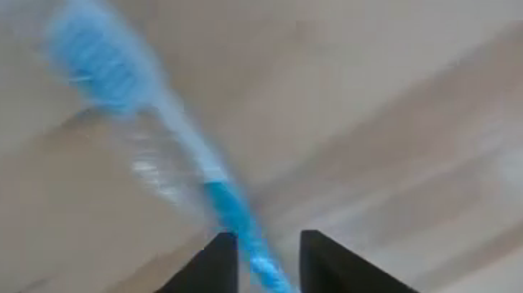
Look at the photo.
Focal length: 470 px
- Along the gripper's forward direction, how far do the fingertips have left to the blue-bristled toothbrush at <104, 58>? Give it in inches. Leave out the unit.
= 1.0
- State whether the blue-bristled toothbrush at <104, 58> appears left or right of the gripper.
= left
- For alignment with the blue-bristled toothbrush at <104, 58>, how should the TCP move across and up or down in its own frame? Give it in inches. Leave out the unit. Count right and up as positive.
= -1.7, 1.6
